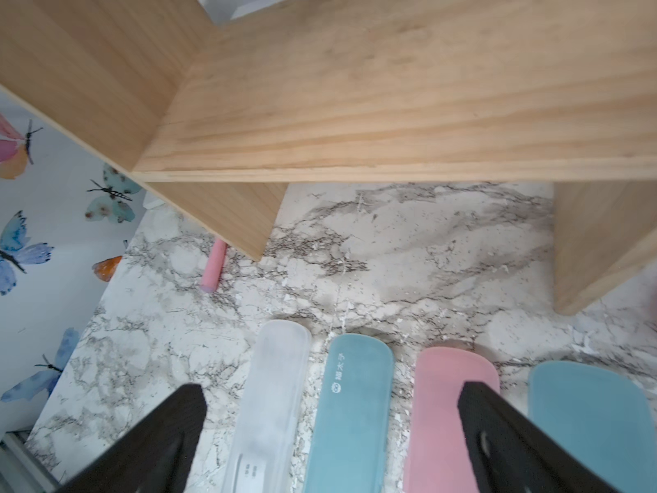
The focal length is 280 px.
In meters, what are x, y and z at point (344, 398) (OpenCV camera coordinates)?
(0.017, 0.152, 0.297)

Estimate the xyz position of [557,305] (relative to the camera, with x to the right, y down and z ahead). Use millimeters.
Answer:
(220, 53, 270)

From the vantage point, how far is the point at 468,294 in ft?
1.011

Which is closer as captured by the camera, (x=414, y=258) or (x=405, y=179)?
(x=405, y=179)

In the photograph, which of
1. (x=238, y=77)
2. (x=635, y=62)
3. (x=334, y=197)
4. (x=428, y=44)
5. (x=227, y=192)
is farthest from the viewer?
(x=334, y=197)

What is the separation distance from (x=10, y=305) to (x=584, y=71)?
815 millimetres

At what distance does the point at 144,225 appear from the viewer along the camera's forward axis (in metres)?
0.603

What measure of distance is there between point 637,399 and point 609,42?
0.809 ft

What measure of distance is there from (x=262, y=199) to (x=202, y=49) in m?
0.189

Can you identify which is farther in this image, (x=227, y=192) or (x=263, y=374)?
(x=227, y=192)

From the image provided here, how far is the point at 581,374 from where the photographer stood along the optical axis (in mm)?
239

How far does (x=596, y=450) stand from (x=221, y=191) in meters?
0.433

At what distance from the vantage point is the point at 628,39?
128 mm

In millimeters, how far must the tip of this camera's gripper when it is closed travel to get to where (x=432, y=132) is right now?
131

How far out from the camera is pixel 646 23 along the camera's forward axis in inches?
5.02

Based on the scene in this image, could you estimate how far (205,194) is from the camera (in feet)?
1.105

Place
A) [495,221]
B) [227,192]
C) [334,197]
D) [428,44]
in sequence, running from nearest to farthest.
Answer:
[428,44], [495,221], [227,192], [334,197]

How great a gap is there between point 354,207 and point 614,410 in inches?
12.57

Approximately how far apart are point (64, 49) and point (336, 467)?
41.8 centimetres

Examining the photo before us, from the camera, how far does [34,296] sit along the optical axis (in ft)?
1.719

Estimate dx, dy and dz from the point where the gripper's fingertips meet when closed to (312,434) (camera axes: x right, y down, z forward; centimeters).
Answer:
(-1.7, 14.0, 20.5)

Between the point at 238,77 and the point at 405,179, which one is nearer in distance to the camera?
the point at 405,179

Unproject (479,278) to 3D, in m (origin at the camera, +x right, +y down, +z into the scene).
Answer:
(0.168, 0.033, 0.311)

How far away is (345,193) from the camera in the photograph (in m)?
0.429

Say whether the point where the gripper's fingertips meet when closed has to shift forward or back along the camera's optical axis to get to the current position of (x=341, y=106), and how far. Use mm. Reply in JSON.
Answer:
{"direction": "forward", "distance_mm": 86}

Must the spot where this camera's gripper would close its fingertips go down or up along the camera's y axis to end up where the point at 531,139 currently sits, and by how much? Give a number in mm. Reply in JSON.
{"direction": "up", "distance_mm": 96}

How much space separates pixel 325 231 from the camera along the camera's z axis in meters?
0.414
